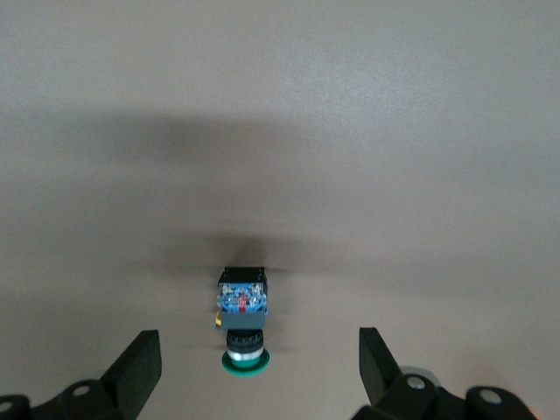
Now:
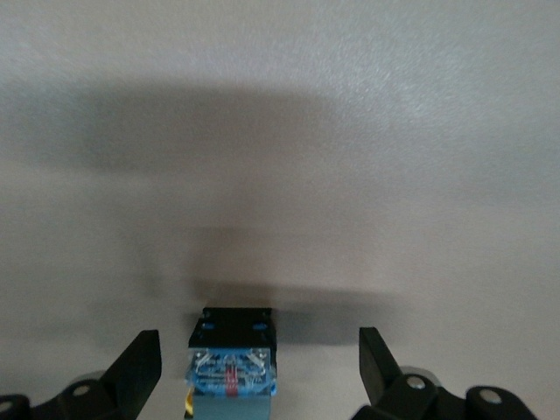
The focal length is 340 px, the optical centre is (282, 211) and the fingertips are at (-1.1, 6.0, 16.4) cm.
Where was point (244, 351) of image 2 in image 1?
[249, 285]
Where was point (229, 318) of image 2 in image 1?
[240, 271]
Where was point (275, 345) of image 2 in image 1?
[266, 283]
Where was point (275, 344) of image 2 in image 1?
[266, 283]
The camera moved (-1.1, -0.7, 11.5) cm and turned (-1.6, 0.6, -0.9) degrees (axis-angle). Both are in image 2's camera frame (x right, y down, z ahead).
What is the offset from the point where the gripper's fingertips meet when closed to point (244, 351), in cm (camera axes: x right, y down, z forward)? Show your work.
Same point in image 1: (249, 285)
Lens distortion: small
Corrected for the turn = (249, 285) rotated by (1.6, -0.6, 0.9) degrees = (245, 275)
Shift in y = 275 - 351 = -76 px
Pixels from centre = 275 - 211 = 64 px
Depth = (focal length * move down - pixels from centre * move ahead) / shift = (340 * (-0.7) - 64 * 11.5) / (-76) = (-238 - 736) / (-76) = -974 / (-76) = 12.8 cm
Right of the camera = (x - centre x) * depth / focal length = (244 - 282) * 12.8 / 340 = -1.4 cm
Down from the camera = (y - centre y) * depth / focal length = (351 - 211) * 12.8 / 340 = 5.3 cm
From the fingertips = (right, down, depth) - fingertips = (-1.4, 5.3, 12.8) - (-1.1, 6.0, 16.4) = (-0.3, -0.7, -3.6) cm
If I closed now, would that point be between the fingertips? maybe
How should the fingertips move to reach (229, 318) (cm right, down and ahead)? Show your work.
Same point in image 1: (240, 271)
Lens distortion: small
Corrected for the turn = (240, 271) rotated by (1.6, -0.6, 0.9) degrees = (236, 261)
Shift in y = 261 - 318 = -57 px
Pixels from centre = 261 - 211 = 50 px
Depth = (focal length * move down - pixels from centre * move ahead) / shift = (340 * (-0.7) - 50 * 11.5) / (-57) = (-238 - 575) / (-57) = -813 / (-57) = 14.3 cm
Right of the camera = (x - centre x) * depth / focal length = (229 - 282) * 14.3 / 340 = -2.2 cm
Down from the camera = (y - centre y) * depth / focal length = (318 - 211) * 14.3 / 340 = 4.5 cm
From the fingertips = (right, down, depth) - fingertips = (-2.2, 4.5, 14.3) - (-1.1, 6.0, 16.4) = (-1.1, -1.5, -2.1) cm
If I closed now, would that point be between the fingertips? maybe
